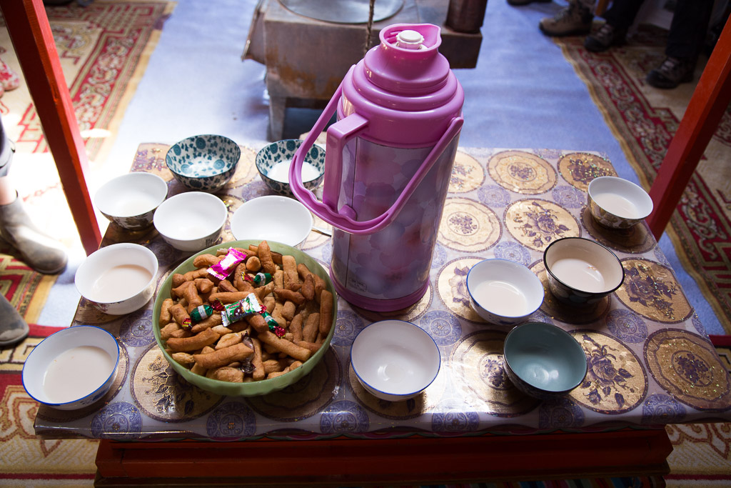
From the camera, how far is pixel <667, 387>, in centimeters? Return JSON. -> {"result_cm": 87.4}
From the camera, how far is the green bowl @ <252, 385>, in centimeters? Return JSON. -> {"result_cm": 77.5}
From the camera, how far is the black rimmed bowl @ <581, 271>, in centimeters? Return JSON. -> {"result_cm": 101.6}
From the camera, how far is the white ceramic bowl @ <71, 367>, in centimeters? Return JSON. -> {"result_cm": 84.9}
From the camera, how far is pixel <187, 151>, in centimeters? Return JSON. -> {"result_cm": 115.3}
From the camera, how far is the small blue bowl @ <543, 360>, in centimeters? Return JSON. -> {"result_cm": 89.3}
